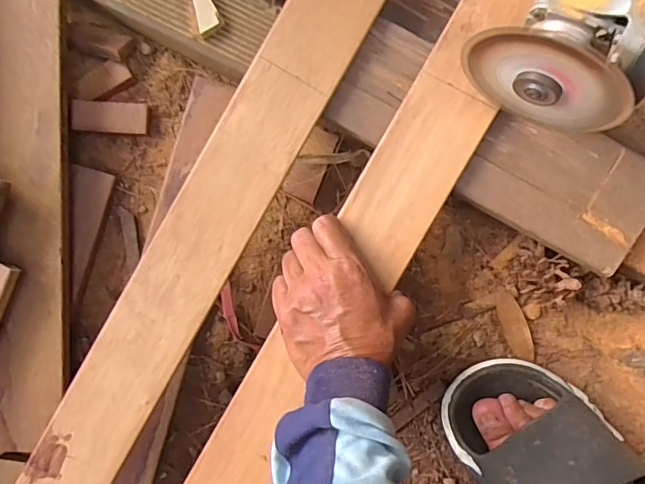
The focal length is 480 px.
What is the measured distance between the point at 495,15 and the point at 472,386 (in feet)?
0.96

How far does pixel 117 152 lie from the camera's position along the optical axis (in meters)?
0.44

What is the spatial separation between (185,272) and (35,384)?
0.17 metres

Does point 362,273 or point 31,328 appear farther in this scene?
point 31,328

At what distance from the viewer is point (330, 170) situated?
428mm

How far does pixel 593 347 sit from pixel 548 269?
9.4cm

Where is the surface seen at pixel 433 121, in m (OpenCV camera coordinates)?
(0.084, -0.091, 0.363)

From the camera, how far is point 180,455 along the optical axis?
1.397 ft

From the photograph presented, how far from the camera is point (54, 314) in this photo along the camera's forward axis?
402mm

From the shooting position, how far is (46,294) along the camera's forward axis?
0.40 meters

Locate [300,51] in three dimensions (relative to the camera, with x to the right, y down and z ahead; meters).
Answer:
(-0.017, -0.146, 0.366)

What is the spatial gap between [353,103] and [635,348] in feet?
1.04

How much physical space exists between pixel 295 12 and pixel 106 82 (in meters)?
0.20

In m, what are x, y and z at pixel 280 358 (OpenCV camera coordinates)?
(-0.032, 0.090, 0.369)

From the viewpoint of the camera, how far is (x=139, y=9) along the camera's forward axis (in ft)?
1.36

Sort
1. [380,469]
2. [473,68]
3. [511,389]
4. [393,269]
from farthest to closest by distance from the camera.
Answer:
[511,389] > [393,269] > [473,68] > [380,469]

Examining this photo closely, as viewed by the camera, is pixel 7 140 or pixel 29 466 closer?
pixel 29 466

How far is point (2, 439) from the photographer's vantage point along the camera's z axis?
0.41m

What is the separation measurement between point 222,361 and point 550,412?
10.98 inches

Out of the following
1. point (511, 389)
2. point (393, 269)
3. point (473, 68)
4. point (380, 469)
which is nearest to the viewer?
point (380, 469)

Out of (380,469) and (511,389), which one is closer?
(380,469)

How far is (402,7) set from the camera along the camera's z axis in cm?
39.3

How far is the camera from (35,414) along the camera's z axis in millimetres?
402
